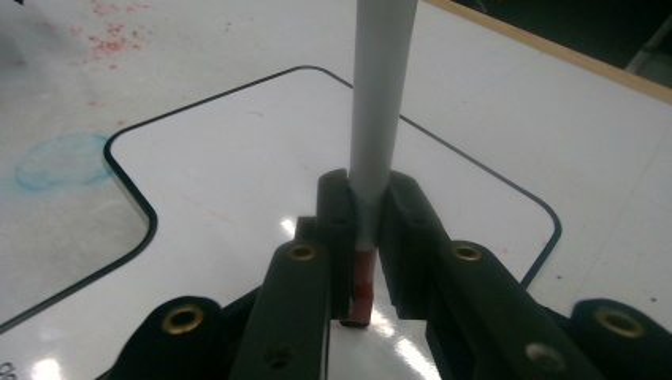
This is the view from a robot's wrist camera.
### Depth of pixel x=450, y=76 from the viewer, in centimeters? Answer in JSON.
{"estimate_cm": 28.6}

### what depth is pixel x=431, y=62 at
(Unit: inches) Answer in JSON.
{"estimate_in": 11.8}

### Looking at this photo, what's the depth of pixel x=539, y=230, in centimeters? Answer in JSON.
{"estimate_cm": 17.6}

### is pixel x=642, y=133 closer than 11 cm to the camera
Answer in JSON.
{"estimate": false}

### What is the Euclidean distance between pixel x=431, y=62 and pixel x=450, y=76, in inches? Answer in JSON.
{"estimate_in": 1.0}

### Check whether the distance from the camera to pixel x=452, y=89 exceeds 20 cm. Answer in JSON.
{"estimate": true}

